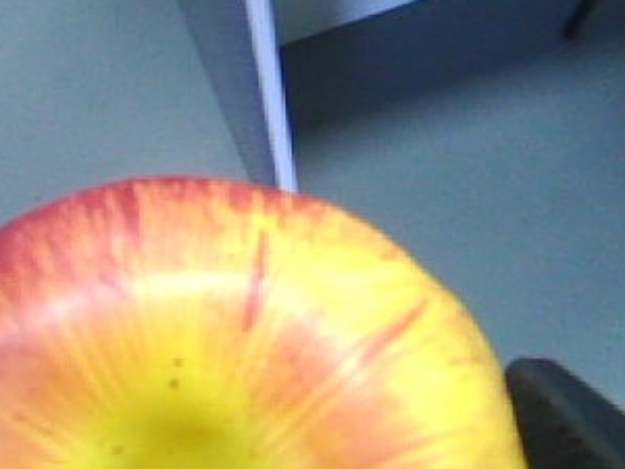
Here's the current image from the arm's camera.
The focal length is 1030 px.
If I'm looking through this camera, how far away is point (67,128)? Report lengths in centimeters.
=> 143.5
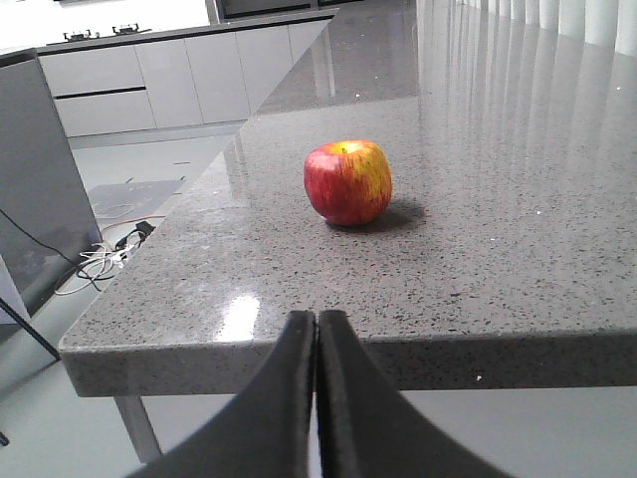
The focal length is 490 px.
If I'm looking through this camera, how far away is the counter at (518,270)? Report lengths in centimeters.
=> 31.5
